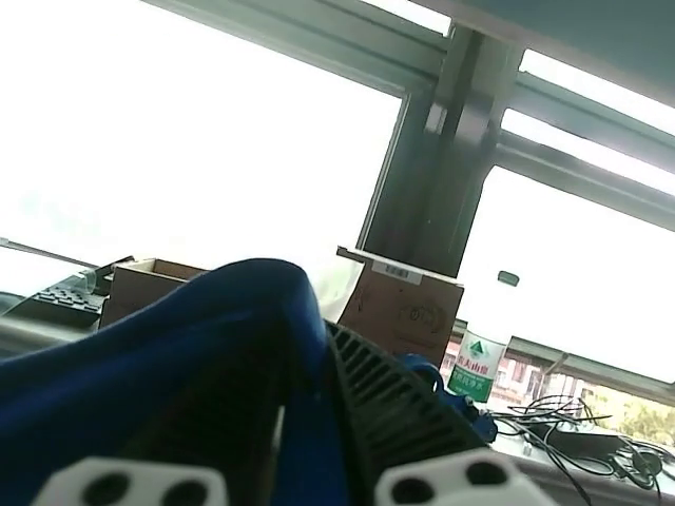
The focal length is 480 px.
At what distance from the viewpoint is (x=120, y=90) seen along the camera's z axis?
1.085 m

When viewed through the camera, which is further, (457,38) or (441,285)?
(457,38)

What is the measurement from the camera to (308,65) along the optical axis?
3.665 ft

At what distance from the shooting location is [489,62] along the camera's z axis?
109.5cm

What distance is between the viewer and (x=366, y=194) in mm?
1140

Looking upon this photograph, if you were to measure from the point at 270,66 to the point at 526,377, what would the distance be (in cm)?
91.5

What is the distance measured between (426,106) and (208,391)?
1103 millimetres

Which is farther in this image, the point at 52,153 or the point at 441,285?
the point at 52,153

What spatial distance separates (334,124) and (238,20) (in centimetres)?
30.9

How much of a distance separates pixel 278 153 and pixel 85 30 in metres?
0.499

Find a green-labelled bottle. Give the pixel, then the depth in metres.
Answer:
(474, 364), 0.819 metres

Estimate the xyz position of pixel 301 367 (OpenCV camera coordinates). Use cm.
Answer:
(-0.9, 3.1, 12.5)

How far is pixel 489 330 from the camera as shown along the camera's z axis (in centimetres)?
81.9

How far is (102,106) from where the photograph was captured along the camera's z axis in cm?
108.4

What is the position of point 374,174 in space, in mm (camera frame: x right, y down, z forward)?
(98, -173, 1140)

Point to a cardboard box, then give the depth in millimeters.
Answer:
[407,310], 815 millimeters

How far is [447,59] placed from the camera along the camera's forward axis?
110.2 cm

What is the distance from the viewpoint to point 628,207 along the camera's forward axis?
1.146 meters
